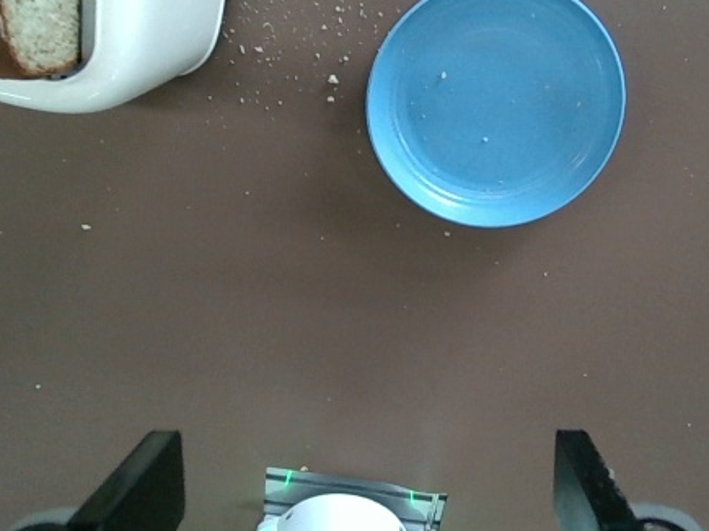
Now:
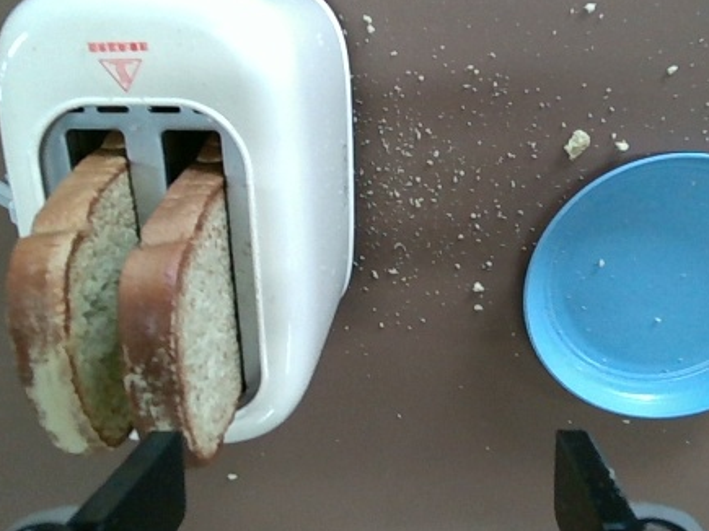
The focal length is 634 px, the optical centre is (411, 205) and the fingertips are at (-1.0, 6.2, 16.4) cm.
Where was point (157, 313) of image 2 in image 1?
out of view
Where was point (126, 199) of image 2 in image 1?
out of view
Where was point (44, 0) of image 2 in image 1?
out of view
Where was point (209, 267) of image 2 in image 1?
out of view
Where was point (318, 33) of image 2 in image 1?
out of view
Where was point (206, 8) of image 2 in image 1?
out of view
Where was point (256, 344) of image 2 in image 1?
[94, 13]
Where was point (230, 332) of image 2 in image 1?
out of view
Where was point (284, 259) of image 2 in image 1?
out of view
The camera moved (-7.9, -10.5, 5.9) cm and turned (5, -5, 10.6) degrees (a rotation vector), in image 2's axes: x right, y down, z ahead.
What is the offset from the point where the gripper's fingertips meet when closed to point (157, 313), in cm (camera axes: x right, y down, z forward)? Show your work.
Match in image 1: out of view, so can't triangulate
Estimated depth ≈ 20.6 cm
Right of the camera = (x - centre x) × depth / focal length = (157 - 411) × 20.6 / 634 = -8.3 cm
Down from the camera = (y - centre y) × depth / focal length = (313 - 205) × 20.6 / 634 = 3.5 cm
From the fingertips = (right, down, depth) - fingertips = (-8.3, 3.5, 20.6) - (-1.0, 6.2, 16.4) = (-7.3, -2.7, 4.2) cm
Between the fingers? no
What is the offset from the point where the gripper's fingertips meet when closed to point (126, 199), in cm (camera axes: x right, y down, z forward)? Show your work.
Match in image 1: out of view, so can't triangulate
Estimated depth ≈ 26.6 cm
Right of the camera ≈ -12.1 cm
Down from the camera ≈ -0.3 cm
From the fingertips = (right, down, depth) - fingertips = (-12.1, -0.3, 26.6) - (-1.0, 6.2, 16.4) = (-11.1, -6.5, 10.2) cm
Between the fingers? no
